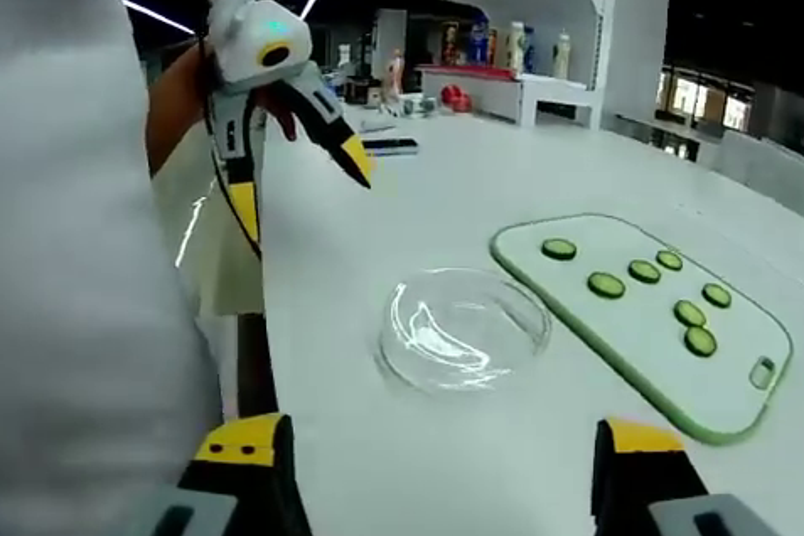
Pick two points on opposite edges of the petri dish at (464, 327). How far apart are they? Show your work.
Real span ≈ 11.2 cm
Edge pixels: (383, 330), (550, 330)
Apparent span = 550 − 383 = 167 px
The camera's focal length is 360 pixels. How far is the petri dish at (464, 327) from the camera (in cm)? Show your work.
Distance = focal length × real span ÷ apparent span = 360 × 11.2 ÷ 167 = 24.1 cm
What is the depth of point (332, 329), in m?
0.22
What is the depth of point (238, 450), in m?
0.07
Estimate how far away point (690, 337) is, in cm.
21.2
